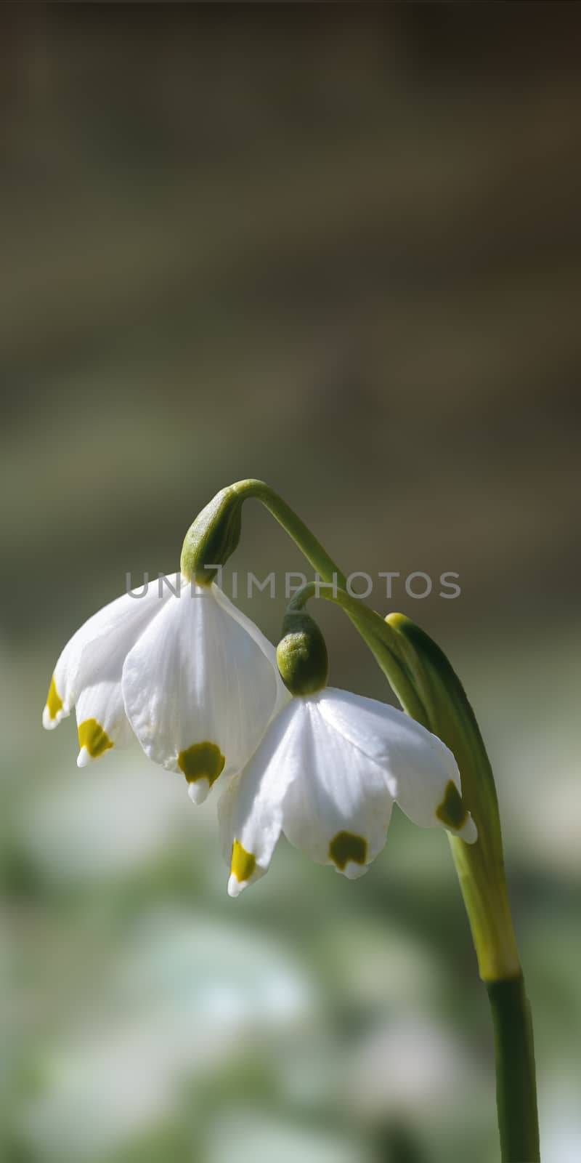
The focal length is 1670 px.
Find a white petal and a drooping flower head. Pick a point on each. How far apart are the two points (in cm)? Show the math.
White petal: pixel (199, 687), depth ≈ 16.0 cm
Drooping flower head: pixel (335, 775), depth ≈ 15.6 cm
Difference in the image plane ≈ 1.5 cm
Depth difference = 16.0 − 15.6 = 0.4 cm
Total distance = √(difference in the image plane² + depth difference²) = √(1.5² + 0.4²) = 1.6 cm
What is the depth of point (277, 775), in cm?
15.8
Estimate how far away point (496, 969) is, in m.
0.176
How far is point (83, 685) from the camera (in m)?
0.167
